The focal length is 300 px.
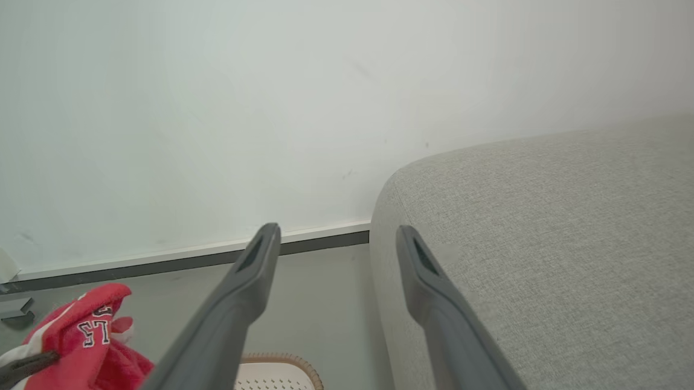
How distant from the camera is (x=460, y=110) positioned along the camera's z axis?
0.640 m

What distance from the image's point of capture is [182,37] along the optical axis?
1.750 feet

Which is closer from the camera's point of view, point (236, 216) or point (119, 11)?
point (119, 11)

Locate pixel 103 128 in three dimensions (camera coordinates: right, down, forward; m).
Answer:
(-0.508, -0.139, 0.597)

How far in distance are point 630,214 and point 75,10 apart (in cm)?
82.6

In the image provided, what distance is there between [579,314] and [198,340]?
22.3 centimetres

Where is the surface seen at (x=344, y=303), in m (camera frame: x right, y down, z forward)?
(-0.007, 0.244, 0.643)

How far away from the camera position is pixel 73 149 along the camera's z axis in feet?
2.002

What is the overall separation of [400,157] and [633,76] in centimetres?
52.4

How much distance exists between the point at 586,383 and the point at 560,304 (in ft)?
0.166

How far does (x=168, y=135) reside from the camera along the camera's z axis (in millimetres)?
616

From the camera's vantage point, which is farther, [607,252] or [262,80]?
[262,80]

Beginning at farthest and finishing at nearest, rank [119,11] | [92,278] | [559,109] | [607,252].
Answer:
1. [92,278]
2. [559,109]
3. [119,11]
4. [607,252]

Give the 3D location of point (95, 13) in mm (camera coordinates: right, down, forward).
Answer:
(-442, -320, 501)

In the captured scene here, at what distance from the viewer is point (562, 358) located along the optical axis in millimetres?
167

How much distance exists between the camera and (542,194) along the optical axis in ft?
0.923

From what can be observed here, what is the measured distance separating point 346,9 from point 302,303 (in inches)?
23.48

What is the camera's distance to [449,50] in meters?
0.580

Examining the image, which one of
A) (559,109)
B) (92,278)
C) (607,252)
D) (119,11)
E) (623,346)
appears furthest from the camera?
(92,278)

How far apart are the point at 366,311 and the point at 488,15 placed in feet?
2.044

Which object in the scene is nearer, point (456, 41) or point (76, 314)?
point (76, 314)

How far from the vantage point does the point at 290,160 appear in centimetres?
66.6

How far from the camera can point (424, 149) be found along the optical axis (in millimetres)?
678
